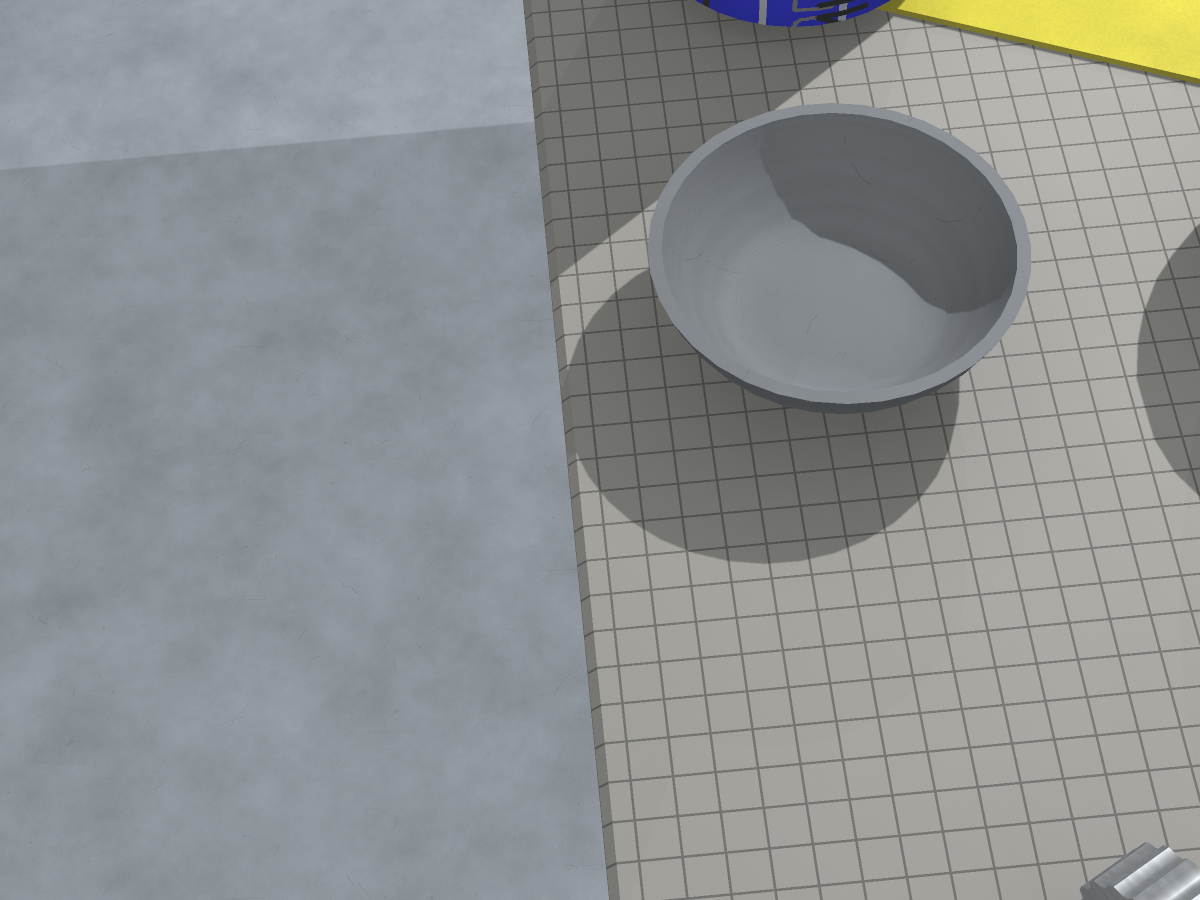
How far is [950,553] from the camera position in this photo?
0.432 metres

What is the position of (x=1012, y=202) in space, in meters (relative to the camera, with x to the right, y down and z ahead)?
(0.090, -0.054, 0.448)

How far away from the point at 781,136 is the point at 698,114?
40 mm

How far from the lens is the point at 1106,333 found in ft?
1.513

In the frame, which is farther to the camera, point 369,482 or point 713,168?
point 369,482

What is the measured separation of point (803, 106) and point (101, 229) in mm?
1162

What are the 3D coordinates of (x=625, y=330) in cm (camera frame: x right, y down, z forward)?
(0.6, -2.7, 46.6)

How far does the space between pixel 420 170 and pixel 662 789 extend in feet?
3.946

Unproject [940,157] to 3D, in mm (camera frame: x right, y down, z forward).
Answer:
(77, -66, 460)

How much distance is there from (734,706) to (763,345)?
0.287 ft

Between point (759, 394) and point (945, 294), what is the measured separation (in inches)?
2.30

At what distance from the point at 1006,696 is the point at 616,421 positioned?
104 mm

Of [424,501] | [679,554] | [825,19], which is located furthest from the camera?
[424,501]

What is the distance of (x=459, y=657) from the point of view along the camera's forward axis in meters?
1.337

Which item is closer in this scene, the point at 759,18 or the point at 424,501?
the point at 759,18

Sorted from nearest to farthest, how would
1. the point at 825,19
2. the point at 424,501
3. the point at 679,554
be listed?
the point at 679,554 → the point at 825,19 → the point at 424,501

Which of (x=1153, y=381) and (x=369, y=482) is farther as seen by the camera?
(x=369, y=482)

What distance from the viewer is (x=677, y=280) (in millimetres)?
449

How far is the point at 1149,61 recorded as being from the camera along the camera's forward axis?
0.503 metres

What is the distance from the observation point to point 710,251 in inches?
18.26

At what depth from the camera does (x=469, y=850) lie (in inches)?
49.79

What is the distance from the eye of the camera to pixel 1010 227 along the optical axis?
445 millimetres

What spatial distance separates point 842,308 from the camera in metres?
0.462
